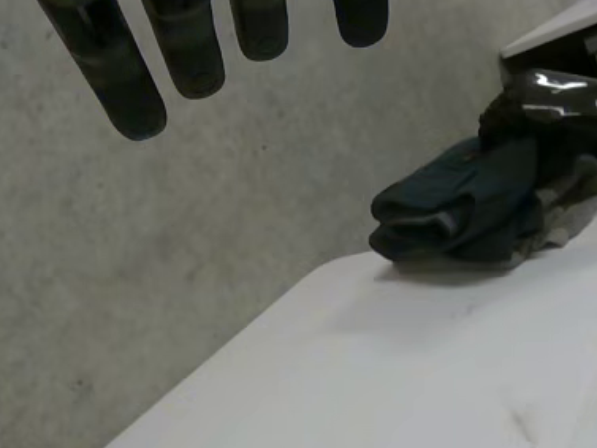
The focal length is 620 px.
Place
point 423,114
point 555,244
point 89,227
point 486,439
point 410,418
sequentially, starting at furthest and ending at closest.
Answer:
point 423,114 > point 89,227 > point 555,244 > point 410,418 > point 486,439

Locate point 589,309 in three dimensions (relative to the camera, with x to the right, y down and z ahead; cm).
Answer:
(24.7, 7.2, 49.9)

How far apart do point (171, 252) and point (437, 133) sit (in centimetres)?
76.0

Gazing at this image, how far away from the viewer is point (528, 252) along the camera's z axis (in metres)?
0.648

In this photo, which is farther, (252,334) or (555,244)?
(252,334)

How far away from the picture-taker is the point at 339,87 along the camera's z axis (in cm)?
115.8

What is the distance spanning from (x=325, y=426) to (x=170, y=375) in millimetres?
336

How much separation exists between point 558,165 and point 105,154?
53.9cm

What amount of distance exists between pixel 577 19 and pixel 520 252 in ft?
3.986

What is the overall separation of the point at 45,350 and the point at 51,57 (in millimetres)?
342

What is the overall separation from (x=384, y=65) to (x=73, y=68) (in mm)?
665

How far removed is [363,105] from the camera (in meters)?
1.201

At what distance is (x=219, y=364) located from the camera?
31.42 inches

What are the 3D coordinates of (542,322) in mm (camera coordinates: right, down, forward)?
(212, 85, 516)

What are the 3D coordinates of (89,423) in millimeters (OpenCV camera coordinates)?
(-234, 226, 722)

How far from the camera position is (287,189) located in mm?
1018

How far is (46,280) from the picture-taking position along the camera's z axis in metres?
0.724

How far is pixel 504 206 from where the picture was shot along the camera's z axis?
62.1cm

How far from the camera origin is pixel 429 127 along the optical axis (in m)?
1.358

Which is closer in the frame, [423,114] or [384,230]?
[384,230]

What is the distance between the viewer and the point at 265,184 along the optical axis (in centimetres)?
98.3

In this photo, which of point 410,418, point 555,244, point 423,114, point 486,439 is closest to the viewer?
point 486,439

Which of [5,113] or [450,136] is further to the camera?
[450,136]
